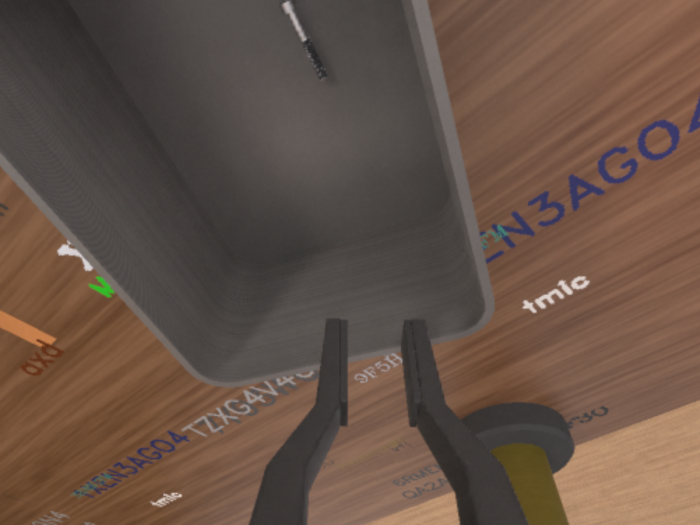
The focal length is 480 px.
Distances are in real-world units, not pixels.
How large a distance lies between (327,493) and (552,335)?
26.4 centimetres

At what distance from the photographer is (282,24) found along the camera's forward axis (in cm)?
17.9

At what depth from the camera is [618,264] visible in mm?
264

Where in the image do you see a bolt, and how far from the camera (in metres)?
(301, 31), 0.176 metres

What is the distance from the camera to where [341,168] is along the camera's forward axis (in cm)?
22.0

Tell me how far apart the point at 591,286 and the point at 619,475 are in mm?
2433

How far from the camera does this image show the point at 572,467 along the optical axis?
2.176 meters

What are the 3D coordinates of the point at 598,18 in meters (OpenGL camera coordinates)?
(0.096, 0.094, -0.181)

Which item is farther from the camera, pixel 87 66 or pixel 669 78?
pixel 669 78

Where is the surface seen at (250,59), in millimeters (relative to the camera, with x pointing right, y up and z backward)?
(-40, 81, -188)

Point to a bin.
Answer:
(213, 117)

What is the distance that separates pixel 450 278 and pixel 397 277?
0.024 meters

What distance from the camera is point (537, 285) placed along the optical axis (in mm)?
274

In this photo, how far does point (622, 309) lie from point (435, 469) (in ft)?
0.711

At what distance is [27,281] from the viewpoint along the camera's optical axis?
0.888 feet

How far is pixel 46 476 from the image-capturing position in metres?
0.424

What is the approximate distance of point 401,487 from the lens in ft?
1.438
